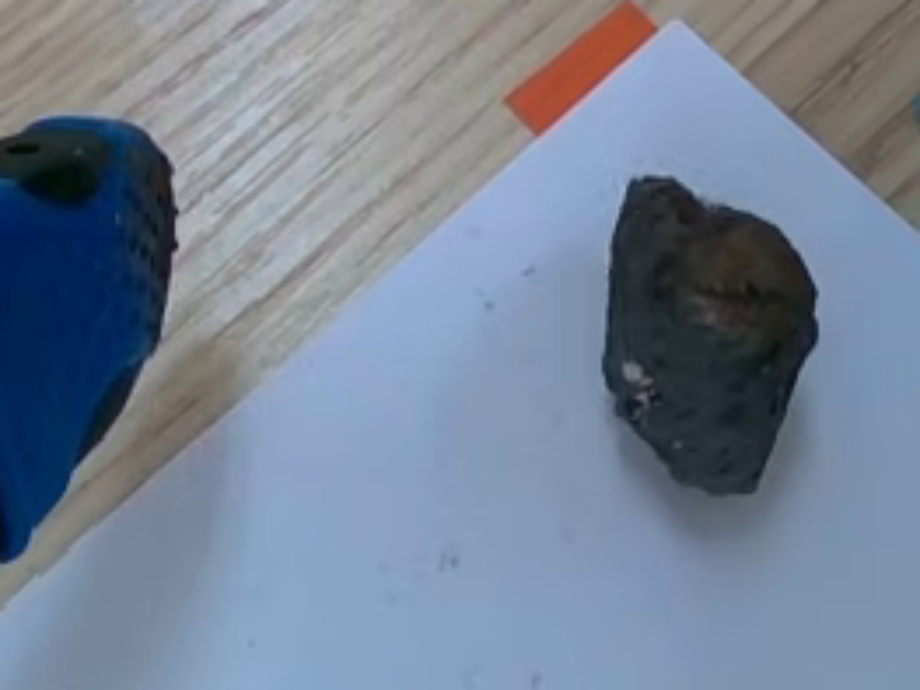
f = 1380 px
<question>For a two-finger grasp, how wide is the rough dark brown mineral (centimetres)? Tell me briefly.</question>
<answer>1.8cm, roughly.</answer>
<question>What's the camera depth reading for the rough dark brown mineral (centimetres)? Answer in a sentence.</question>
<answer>It's 11.7cm away.</answer>
